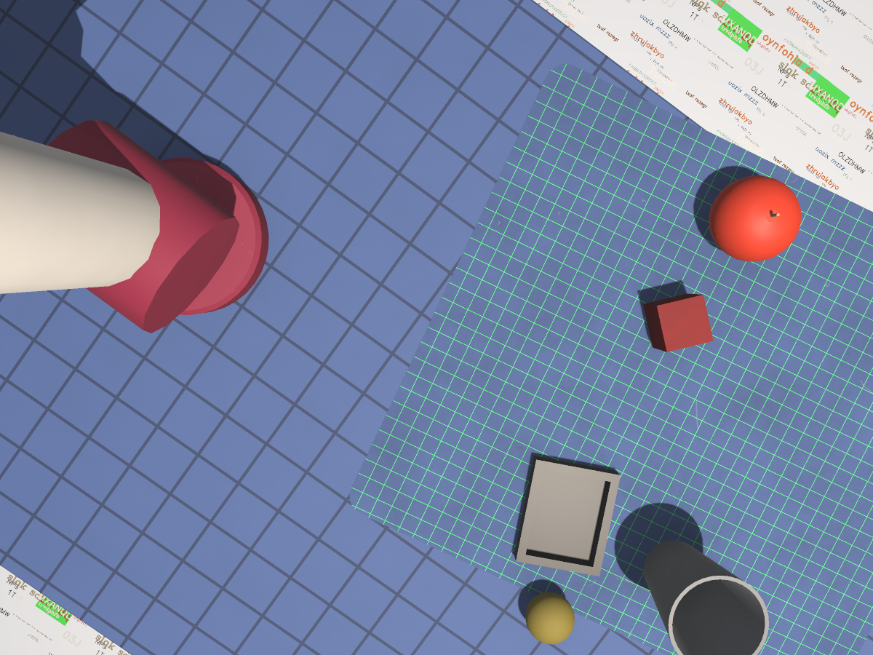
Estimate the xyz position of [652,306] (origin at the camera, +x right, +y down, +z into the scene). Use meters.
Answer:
(0.182, -0.018, 0.623)

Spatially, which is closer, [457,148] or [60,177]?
[60,177]

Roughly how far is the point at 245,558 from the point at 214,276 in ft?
0.84

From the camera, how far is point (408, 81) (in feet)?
2.09

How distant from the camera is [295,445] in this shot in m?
0.66

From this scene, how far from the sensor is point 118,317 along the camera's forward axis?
65.0 cm

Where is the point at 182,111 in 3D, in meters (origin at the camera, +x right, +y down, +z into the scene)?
(-0.219, -0.186, 0.638)

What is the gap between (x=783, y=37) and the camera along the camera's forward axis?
145.9 cm

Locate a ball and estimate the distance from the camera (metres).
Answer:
[550, 618], 0.628 metres

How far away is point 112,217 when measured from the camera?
39.6cm

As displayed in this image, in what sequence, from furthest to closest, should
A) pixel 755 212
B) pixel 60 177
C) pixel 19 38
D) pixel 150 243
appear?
pixel 19 38
pixel 755 212
pixel 150 243
pixel 60 177

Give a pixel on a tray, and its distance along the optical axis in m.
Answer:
[567, 516], 0.661 m

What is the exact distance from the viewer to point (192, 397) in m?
0.66

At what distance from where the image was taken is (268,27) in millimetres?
634

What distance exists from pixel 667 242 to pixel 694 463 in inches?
7.81

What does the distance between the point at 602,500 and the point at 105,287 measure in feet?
1.46

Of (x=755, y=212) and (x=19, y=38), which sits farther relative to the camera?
(x=19, y=38)

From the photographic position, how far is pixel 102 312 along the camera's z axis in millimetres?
650

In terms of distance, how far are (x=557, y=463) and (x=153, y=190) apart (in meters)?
0.40
